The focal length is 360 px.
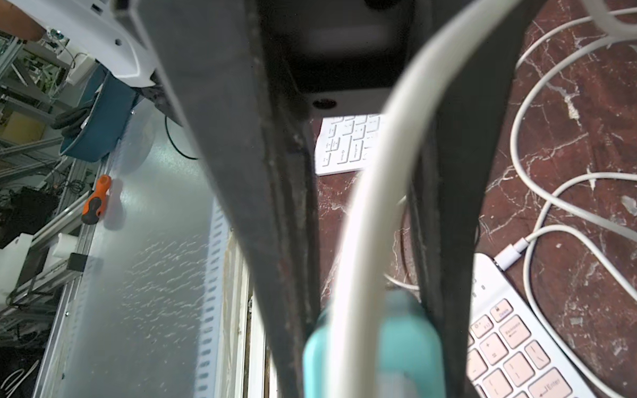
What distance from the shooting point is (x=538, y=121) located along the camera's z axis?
24.5 cm

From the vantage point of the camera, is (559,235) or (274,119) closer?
(274,119)

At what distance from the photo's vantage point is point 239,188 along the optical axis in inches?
2.69

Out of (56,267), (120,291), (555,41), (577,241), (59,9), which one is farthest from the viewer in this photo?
(56,267)

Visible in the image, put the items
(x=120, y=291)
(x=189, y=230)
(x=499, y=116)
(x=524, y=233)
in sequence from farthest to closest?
1. (x=120, y=291)
2. (x=189, y=230)
3. (x=524, y=233)
4. (x=499, y=116)

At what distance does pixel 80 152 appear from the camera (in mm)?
888

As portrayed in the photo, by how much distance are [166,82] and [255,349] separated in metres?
0.352

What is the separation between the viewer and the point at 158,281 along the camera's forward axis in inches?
21.98

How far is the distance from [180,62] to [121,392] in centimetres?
56.9

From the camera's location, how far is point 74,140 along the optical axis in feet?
2.979

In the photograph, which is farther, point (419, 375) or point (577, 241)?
point (577, 241)

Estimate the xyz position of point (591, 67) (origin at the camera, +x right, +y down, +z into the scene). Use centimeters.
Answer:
(20.0, -9.0, 22.9)

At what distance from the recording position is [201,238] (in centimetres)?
51.8

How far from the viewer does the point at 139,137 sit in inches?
31.93

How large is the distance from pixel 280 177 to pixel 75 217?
923 millimetres

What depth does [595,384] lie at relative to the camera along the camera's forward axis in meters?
0.178

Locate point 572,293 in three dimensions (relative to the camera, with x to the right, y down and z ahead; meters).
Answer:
(0.158, 0.055, 0.199)

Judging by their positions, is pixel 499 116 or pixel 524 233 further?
pixel 524 233

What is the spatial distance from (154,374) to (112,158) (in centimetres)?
54.4

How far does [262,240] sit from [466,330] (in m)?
0.046

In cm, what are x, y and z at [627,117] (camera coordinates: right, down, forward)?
(20.5, -5.0, 20.3)

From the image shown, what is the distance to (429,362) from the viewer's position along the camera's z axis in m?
0.064

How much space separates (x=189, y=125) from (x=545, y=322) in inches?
8.95
